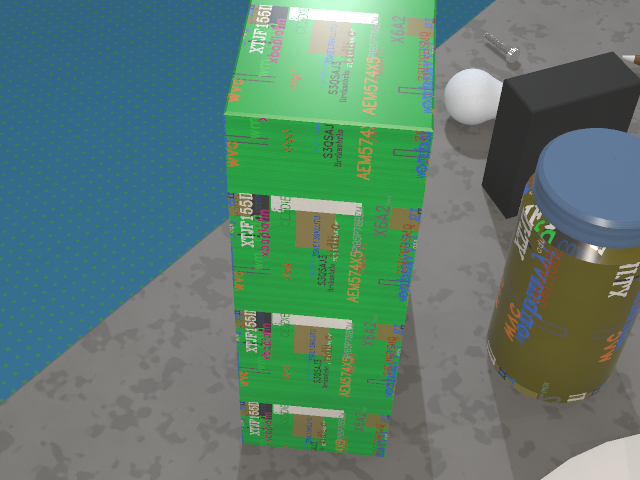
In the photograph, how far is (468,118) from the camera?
579 millimetres

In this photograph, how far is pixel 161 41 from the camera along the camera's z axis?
1.766 meters

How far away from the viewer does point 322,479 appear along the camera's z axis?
17.19 inches

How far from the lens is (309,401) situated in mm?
416

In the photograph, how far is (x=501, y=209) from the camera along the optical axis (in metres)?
0.545

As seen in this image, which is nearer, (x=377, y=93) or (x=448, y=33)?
(x=377, y=93)

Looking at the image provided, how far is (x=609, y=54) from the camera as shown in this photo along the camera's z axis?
20.43 inches

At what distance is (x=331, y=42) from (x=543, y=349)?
18.2cm

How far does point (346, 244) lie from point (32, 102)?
55.57 inches

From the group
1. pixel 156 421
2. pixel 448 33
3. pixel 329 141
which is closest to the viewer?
pixel 329 141

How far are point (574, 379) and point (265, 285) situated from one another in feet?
0.537

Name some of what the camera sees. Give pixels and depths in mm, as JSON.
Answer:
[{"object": "jar", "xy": [571, 269], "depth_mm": 393}]

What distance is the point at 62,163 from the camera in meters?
1.553

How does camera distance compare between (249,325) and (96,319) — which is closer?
(249,325)

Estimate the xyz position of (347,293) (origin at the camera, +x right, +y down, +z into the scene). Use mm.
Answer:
(10, 19, 360)

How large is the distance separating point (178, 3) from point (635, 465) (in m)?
1.562

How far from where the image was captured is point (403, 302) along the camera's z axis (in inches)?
14.23

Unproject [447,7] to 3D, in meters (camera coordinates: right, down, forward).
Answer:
(0.238, -0.433, 1.859)
